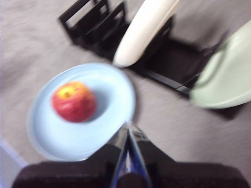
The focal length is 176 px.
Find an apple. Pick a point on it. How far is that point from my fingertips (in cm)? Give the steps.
Where the fingertips would meet: pixel (128, 127), depth ≈ 13.4 cm
Apple: pixel (74, 100), depth ≈ 28.6 cm
Forward = object depth − fingertip depth = 28.6 − 13.4 = 15.2 cm
Right of the fingertips ≈ -8.8 cm
Down from the fingertips ≈ -1.4 cm
Distance = √(forward² + right² + down²) = √(15.2² + (-8.8)² + (-1.4)²) = 17.6 cm
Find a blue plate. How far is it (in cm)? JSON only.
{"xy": [106, 98], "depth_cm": 35.9}
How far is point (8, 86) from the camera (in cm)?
41.8
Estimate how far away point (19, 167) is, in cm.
31.6
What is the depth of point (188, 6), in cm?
45.9
